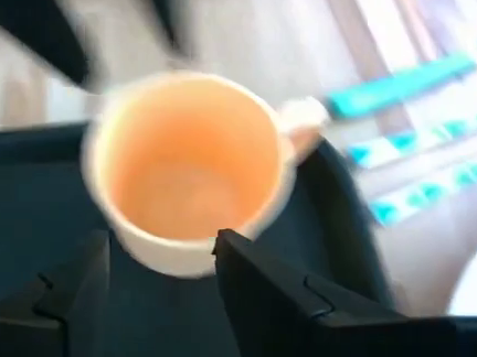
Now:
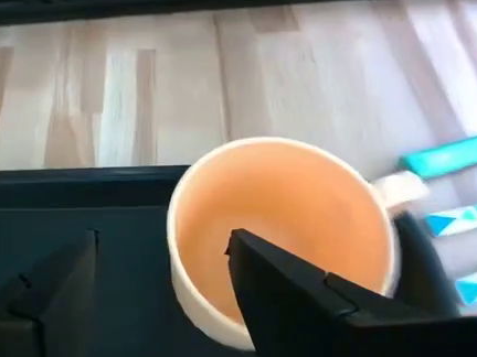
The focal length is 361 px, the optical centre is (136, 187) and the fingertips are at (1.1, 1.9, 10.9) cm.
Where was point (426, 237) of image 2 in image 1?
[346, 167]
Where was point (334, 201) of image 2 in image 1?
[249, 132]
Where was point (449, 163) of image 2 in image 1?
[373, 100]
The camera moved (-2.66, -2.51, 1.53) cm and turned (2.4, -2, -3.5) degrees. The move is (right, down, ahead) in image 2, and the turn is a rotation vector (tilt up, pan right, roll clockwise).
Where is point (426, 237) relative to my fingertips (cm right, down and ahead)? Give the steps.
Same point in image 1: (346, 167)
Lens distortion: small
With the camera's turn undone = (346, 167) rotated by (-2.4, 2, 3.5) degrees = (363, 195)
Disparity in x = 363 - 426 = -63 px
Pixels from centre = 363 - 136 = 227 px
Depth = (focal length * move right - pixels from centre * move ahead) / disparity = (361 * (-2.66) - 227 * 1.53) / (-63) = (-960.26 - 347.31) / (-63) = -1307.57 / (-63) = 20.8 cm
Right of the camera: about 17.0 cm
Down from the camera: about 2.9 cm
Offset = (right, down, depth) - fingertips = (17.0, 2.9, 20.8) - (1.1, 1.9, 10.9) = (15.9, 1.0, 9.9) cm
Between the fingers? no
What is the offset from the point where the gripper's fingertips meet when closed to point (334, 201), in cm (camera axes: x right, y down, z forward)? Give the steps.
Same point in image 1: (249, 132)
Lens distortion: small
With the camera's turn undone = (249, 132) rotated by (-2.4, 2, 3.5) degrees = (265, 154)
Disparity in x = 265 - 334 = -69 px
Pixels from centre = 265 - 136 = 129 px
Depth = (focal length * move right - pixels from centre * move ahead) / disparity = (361 * (-2.66) - 129 * 1.53) / (-69) = (-960.26 - 197.37) / (-69) = -1157.63 / (-69) = 16.8 cm
Right of the camera = (x - centre x) * depth / focal length = (334 - 136) * 16.8 / 361 = 9.2 cm
Down from the camera = (y - centre y) * depth / focal length = (201 - 187) * 16.8 / 361 = 0.7 cm
Offset = (right, down, depth) - fingertips = (9.2, 0.7, 16.8) - (1.1, 1.9, 10.9) = (8.1, -1.2, 5.9) cm
Between the fingers? no
